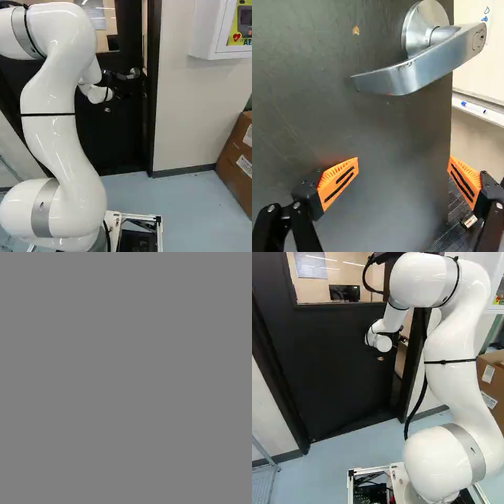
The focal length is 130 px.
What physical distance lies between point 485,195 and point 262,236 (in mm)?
171

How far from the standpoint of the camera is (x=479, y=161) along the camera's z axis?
777mm

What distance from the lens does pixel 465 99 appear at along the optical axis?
57.7 centimetres

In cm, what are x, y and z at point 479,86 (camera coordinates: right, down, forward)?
(45.1, -17.7, 50.5)

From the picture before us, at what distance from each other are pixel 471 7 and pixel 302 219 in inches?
28.17

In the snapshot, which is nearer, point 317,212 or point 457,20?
point 317,212

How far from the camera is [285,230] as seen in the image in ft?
0.359

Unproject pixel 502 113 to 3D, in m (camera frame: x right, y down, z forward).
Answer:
(0.499, -0.051, 0.432)

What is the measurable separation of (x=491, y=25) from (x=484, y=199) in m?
0.596

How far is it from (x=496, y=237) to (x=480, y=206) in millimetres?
35

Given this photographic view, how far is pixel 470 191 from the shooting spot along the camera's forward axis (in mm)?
113

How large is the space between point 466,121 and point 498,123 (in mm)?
370

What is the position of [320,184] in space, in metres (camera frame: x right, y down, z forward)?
(-0.054, 0.057, 0.128)

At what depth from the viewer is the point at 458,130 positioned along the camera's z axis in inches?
33.93

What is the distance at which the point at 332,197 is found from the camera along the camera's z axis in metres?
0.141

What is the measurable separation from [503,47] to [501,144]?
1.668ft

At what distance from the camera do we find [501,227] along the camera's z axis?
7.2 centimetres

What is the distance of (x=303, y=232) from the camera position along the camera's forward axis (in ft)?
0.289

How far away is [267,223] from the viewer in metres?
0.097
